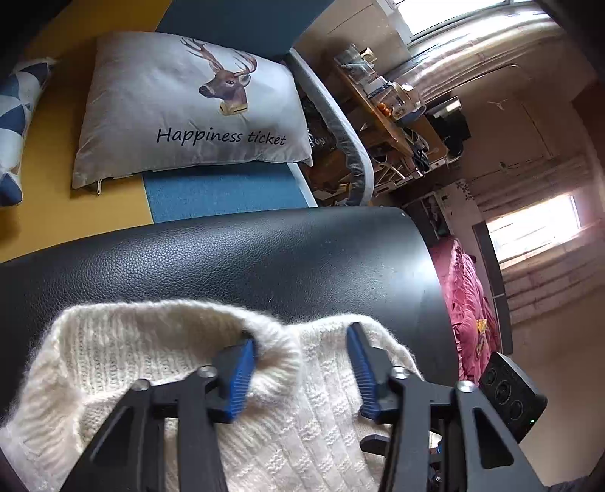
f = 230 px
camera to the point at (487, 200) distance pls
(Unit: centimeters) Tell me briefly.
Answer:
The camera is separated from the point at (487, 200) by 199.2 cm.
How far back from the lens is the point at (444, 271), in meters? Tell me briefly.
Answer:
From the viewpoint of this photo, the point at (444, 271) is 1.295 m away.
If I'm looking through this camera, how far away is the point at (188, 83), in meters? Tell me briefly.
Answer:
In this image, the depth of the point at (188, 83) is roughly 0.253 m.
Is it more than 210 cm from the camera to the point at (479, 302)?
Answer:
No.
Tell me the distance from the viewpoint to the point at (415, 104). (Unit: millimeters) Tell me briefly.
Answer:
Seen from the camera, the point at (415, 104) lies at a depth of 945 mm.
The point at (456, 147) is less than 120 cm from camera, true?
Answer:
No.
